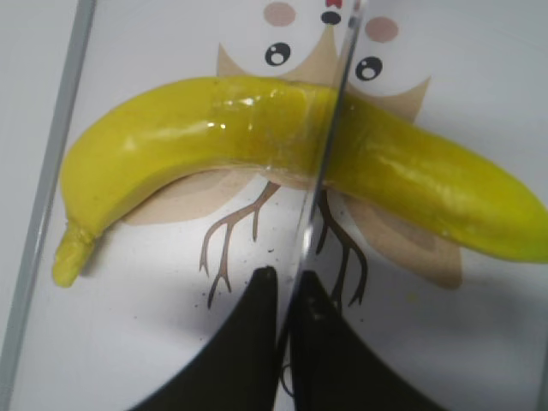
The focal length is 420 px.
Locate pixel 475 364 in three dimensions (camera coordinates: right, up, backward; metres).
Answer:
(0.072, -0.062, -0.153)

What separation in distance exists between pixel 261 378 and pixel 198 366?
11mm

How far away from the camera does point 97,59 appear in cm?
16.8

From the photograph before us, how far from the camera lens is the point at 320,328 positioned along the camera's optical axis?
87mm

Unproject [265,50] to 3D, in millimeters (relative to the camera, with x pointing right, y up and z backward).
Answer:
(-5, 56, -166)

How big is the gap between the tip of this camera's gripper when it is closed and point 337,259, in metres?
0.04

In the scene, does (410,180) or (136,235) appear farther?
(136,235)

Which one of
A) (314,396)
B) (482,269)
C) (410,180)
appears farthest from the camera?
(482,269)

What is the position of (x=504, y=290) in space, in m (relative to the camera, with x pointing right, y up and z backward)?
(0.083, -0.035, -0.154)

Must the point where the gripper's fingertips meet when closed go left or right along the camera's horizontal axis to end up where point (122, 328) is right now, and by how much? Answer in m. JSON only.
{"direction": "left", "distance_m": 0.062}

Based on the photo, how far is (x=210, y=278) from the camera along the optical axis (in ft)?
0.54

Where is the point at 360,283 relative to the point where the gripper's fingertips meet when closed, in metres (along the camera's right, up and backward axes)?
(0.029, -0.001, -0.038)

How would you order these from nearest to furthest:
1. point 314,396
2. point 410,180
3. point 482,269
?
point 314,396, point 410,180, point 482,269

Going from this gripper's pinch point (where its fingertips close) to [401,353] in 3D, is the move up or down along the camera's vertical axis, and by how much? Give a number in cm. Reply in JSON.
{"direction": "down", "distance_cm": 2.6}

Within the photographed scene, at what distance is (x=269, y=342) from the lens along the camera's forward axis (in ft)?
0.28

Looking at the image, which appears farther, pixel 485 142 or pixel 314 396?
pixel 485 142

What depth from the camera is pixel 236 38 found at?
0.547 feet

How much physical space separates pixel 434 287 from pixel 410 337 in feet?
0.07

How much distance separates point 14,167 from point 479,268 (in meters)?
0.18

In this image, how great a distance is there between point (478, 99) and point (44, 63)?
0.544 feet

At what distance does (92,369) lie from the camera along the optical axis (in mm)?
166

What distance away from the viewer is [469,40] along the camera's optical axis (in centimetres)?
15.8

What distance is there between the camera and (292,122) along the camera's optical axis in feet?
0.45

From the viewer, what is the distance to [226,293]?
0.16m

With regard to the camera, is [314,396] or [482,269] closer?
[314,396]

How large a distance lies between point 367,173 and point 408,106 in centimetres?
4.2

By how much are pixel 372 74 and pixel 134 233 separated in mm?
112
